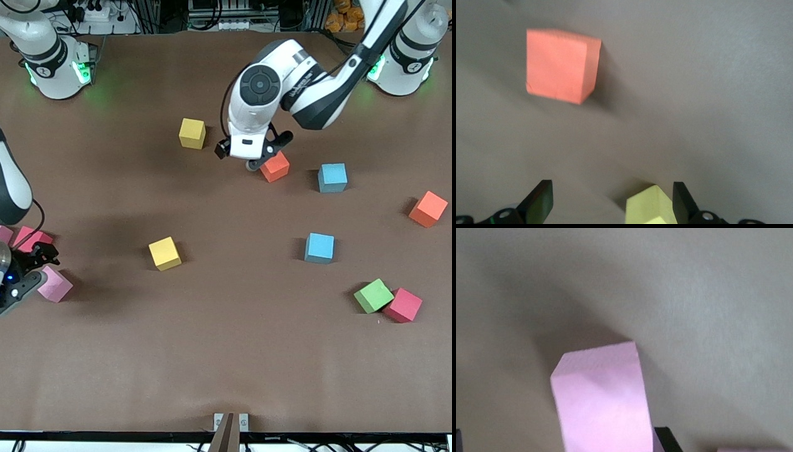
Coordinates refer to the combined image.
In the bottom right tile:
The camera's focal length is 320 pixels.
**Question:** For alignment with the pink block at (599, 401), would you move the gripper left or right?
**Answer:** right

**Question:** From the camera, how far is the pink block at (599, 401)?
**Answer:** 21.1 centimetres

